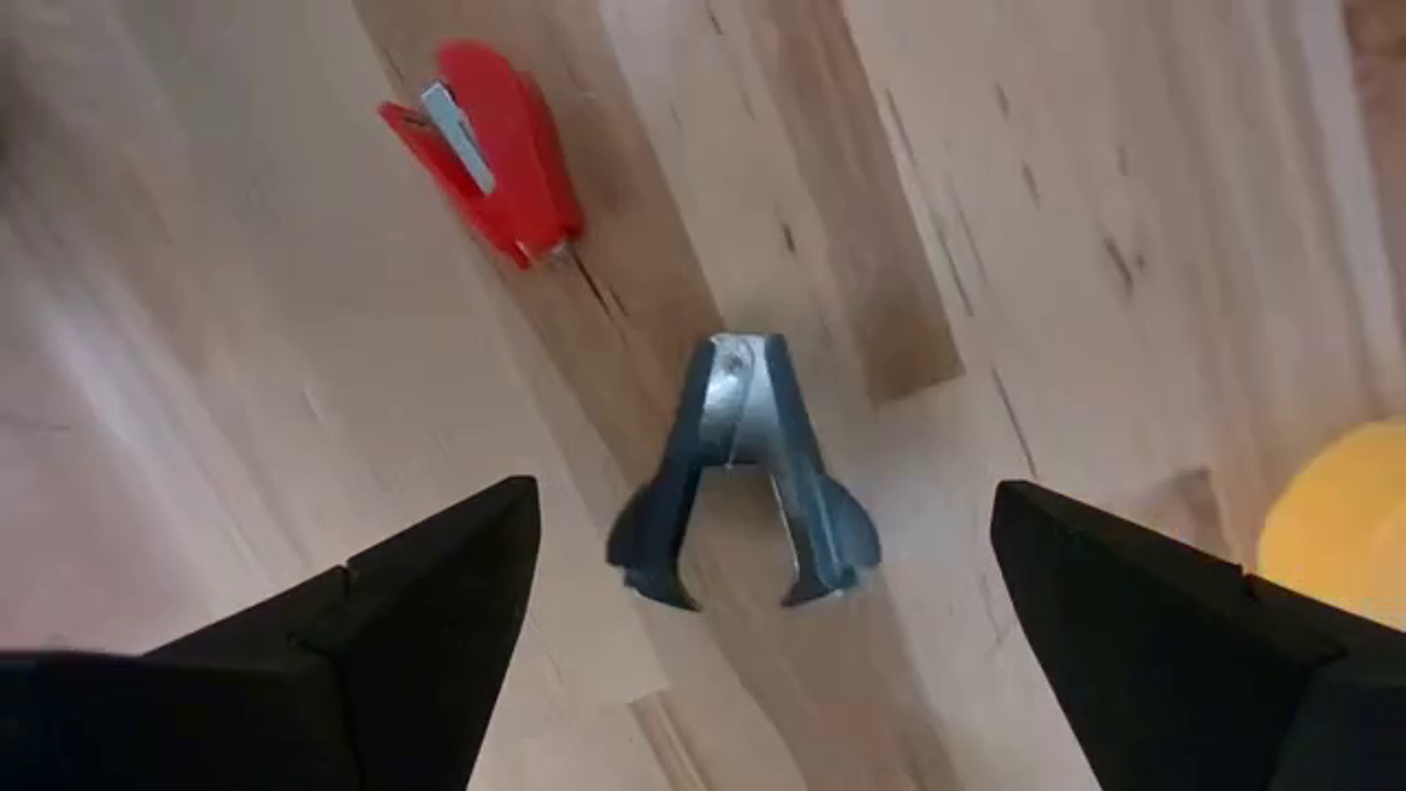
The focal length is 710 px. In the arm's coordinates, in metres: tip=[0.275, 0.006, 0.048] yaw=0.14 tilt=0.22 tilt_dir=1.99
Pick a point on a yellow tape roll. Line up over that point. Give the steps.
Yellow tape roll: pixel (1341, 517)
Where the gripper would land: (770, 477)
Error right in the picture ≈ 0.119 m
Error up in the picture ≈ -0.011 m
Picture right, in the arm's axes = (cos(yaw), sin(yaw)) = (cos(0.14), sin(0.14)) = (0.990, 0.140)
Picture up, in the arm's axes = (-sin(yaw), cos(yaw)) = (-0.140, 0.990)
Move = error right · picture right + error up · picture up = 0.119 · (0.990, 0.140) + (-0.011) · (-0.140, 0.990) = (0.119, 0.006) m
Goal = tip + move = (0.275, 0.006) + (0.119, 0.006) = (0.394, 0.012) m
Distance to move = √(0.119² + 0.006²) = 0.119 m
Lined up before the move (within 0.02 m)? 0.119 ≥ 0.02, so no
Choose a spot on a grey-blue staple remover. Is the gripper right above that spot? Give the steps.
Grey-blue staple remover: pixel (732, 405)
Where the gripper would land: (770, 477)
Error right in the picture ≈ -0.008 m
Error up in the picture ≈ 0.014 m
Picture right, in the arm's axes = (cos(yaw), sin(yaw)) = (cos(0.14), sin(0.14)) = (0.990, 0.140)
Picture up, in the arm's axes = (-sin(yaw), cos(yaw)) = (-0.140, 0.990)
Move = error right · picture right + error up · picture up = -0.008 · (0.990, 0.140) + 0.014 · (-0.140, 0.990) = (-0.010, 0.013) m
Goal = tip + move = (0.275, 0.006) + (-0.010, 0.013) = (0.265, 0.019) m
Distance to move = √((-0.010)² + 0.013²) = 0.016 m
Lined up (within 0.02 m)? 0.016 < 0.02, so yes
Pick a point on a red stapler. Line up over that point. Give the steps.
Red stapler: pixel (488, 143)
Where the gripper would land: (770, 477)
Error right in the picture ≈ -0.053 m
Error up in the picture ≈ 0.064 m
Picture right, in the arm's axes = (cos(yaw), sin(yaw)) = (cos(0.14), sin(0.14)) = (0.990, 0.140)
Picture up, in the arm's axes = (-sin(yaw), cos(yaw)) = (-0.140, 0.990)
Move = error right · picture right + error up · picture up = -0.053 · (0.990, 0.140) + 0.064 · (-0.140, 0.990) = (-0.061, 0.056) m
Goal = tip + move = (0.275, 0.006) + (-0.061, 0.056) = (0.214, 0.062) m
Distance to move = √((-0.061)² + 0.056²) = 0.083 m
Lined up before the move (within 0.02 m)? 0.083 ≥ 0.02, so no
